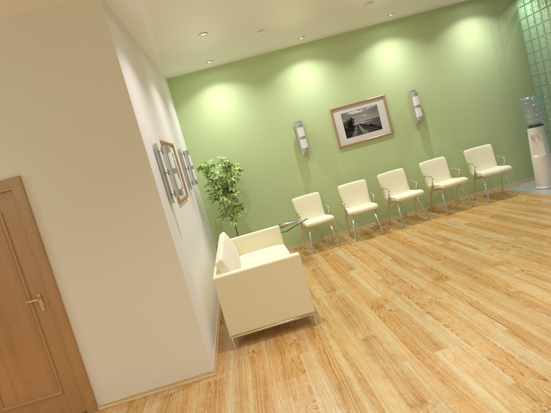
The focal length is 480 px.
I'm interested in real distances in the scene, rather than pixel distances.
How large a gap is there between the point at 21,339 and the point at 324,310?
286 centimetres

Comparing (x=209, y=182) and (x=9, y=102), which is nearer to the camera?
(x=9, y=102)

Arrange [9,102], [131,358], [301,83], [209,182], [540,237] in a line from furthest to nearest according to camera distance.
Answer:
[301,83] > [209,182] > [540,237] > [131,358] > [9,102]

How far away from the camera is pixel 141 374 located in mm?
4163

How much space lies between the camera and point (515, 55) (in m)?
8.40

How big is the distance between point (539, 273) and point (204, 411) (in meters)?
3.27

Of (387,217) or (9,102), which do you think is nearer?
(9,102)

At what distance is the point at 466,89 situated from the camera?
8.38m

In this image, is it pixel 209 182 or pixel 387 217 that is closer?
pixel 209 182

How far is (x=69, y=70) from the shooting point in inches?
152

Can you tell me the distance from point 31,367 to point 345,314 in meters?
2.89

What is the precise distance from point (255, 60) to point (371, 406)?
6226 millimetres

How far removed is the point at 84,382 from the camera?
4105 millimetres

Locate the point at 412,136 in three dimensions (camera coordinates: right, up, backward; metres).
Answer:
(2.40, 1.23, -8.37)

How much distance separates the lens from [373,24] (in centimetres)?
806

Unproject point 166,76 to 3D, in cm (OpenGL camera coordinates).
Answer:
(-176, 210, -771)

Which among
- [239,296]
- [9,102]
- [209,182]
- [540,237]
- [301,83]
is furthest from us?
[301,83]

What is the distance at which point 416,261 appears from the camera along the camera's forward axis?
586cm

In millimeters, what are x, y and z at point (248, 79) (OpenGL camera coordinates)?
(-447, 2128, -8015)

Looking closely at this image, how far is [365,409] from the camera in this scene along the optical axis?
3.11 metres

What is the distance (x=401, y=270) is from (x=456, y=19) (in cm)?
502

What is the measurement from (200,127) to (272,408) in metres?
5.52

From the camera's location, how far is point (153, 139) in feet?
14.9
